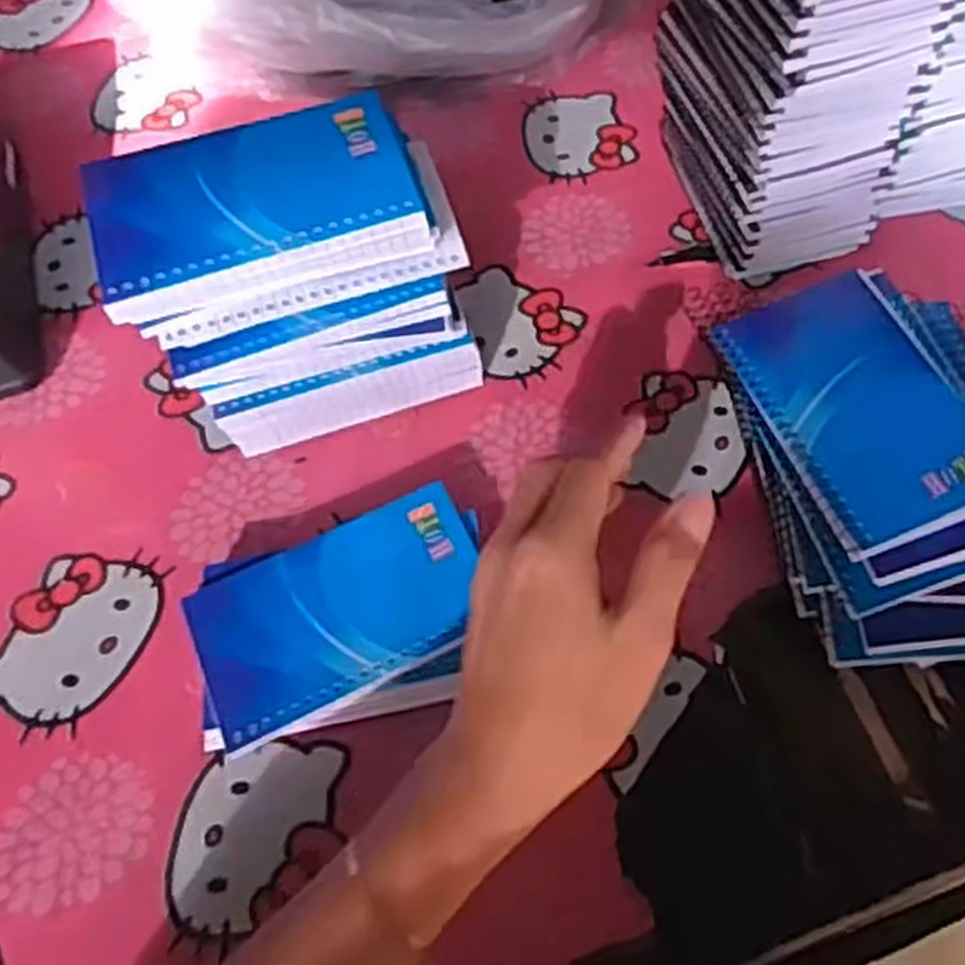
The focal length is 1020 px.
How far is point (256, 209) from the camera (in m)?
0.42
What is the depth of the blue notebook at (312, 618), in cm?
46.1
